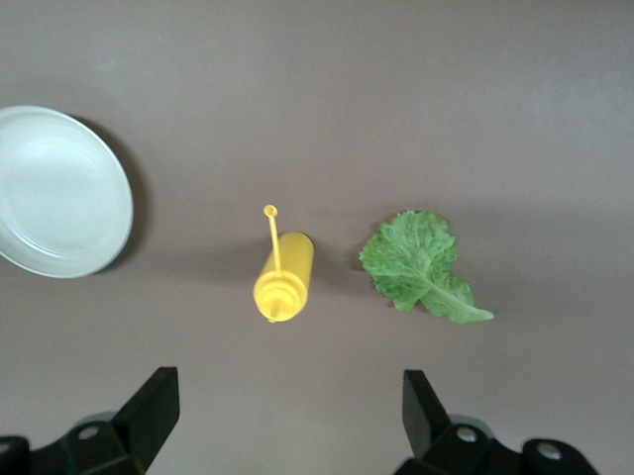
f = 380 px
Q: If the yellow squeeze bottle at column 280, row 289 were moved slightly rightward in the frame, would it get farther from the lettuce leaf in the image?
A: No
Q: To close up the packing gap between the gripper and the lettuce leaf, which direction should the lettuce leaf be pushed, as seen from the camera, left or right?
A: Left
